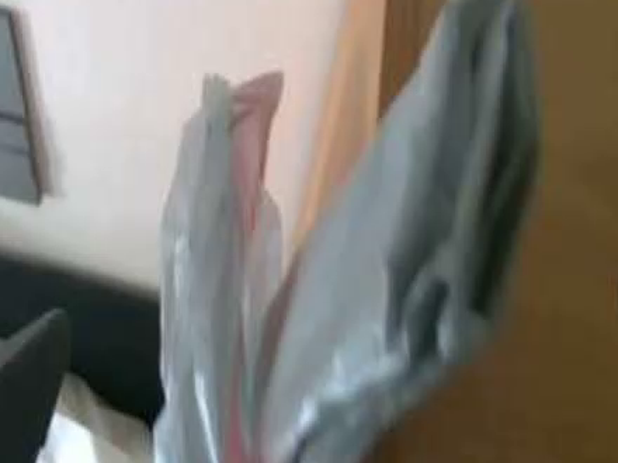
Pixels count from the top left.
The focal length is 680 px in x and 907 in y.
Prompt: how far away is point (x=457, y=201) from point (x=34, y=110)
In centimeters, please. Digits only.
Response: 51.2

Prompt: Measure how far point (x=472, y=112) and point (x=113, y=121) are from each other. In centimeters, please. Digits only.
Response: 47.4

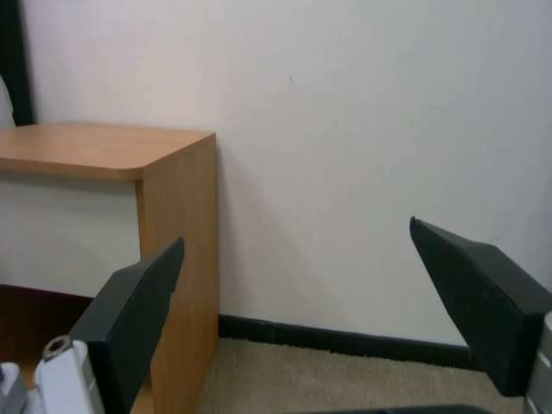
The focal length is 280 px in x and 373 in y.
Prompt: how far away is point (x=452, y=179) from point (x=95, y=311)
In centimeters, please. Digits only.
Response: 72.8

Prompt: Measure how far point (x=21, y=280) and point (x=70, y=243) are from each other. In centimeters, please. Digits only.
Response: 11.4

